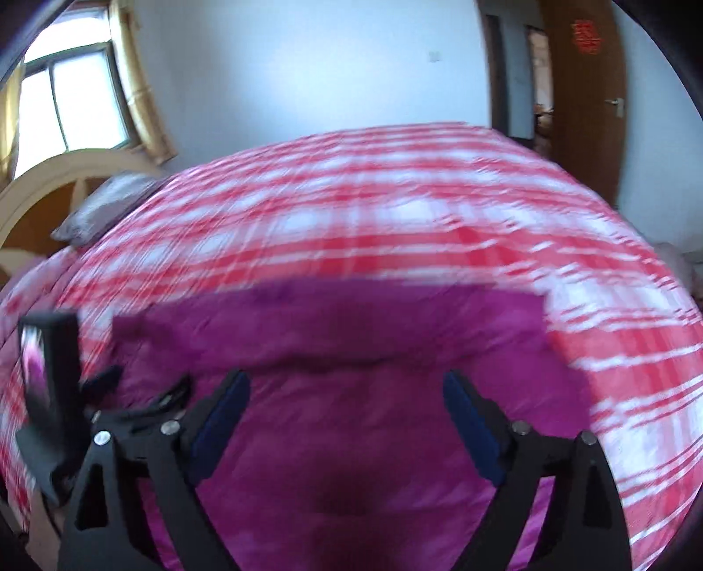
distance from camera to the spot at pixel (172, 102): 142 centimetres
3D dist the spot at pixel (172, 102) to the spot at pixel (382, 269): 243 centimetres
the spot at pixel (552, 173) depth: 43 centimetres
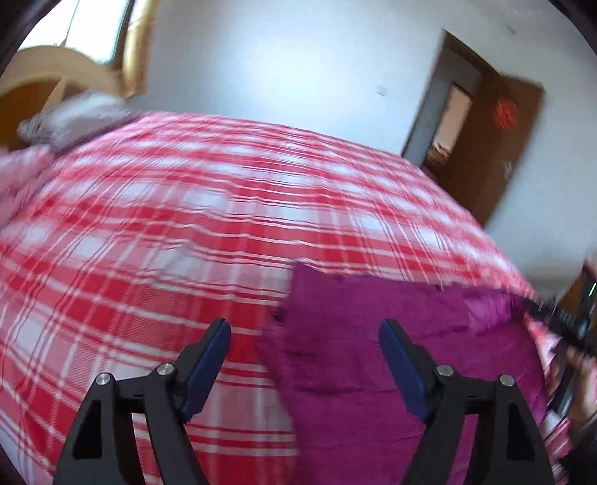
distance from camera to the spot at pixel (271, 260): 32 centimetres
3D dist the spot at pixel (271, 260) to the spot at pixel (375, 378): 20 centimetres
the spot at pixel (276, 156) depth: 67 centimetres
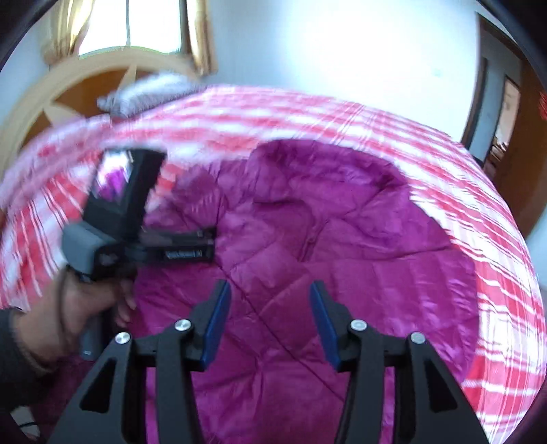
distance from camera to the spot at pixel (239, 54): 156 centimetres
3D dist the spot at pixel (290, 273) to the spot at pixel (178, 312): 11 centimetres
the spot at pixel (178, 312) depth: 15 centimetres
